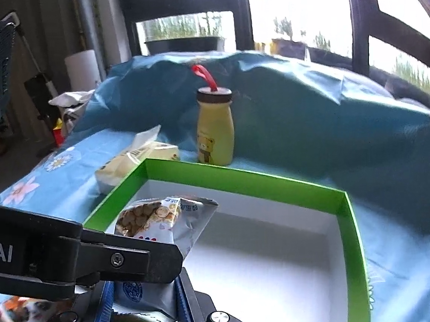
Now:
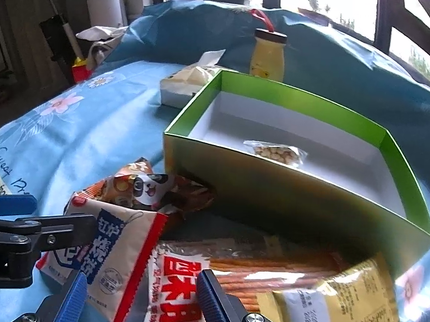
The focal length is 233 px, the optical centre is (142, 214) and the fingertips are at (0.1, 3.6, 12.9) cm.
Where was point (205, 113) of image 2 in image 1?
[127, 205]
